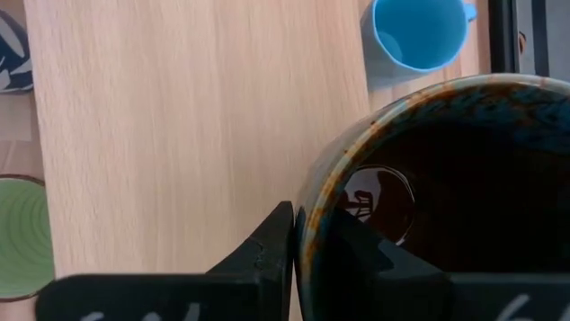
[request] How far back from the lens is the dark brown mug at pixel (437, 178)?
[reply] 15.6 cm.
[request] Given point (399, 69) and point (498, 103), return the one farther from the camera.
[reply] Point (399, 69).
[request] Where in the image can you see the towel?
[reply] Not found.
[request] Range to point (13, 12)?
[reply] 28.8 cm.
